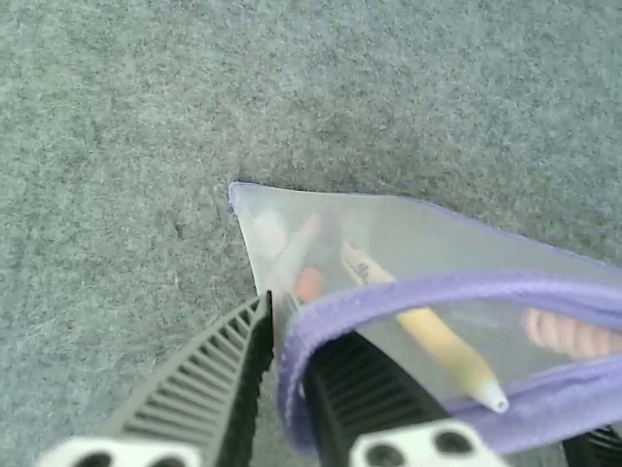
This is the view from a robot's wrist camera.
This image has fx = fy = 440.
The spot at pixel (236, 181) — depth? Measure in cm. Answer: It's 29.2 centimetres away.
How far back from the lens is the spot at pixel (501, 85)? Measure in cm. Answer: It's roughly 35.7 centimetres from the lens.
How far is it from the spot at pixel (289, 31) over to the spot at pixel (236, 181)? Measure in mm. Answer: 117 millimetres or so.
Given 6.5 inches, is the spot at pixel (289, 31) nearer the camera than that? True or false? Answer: False
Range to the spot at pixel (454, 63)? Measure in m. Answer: About 0.348 metres.
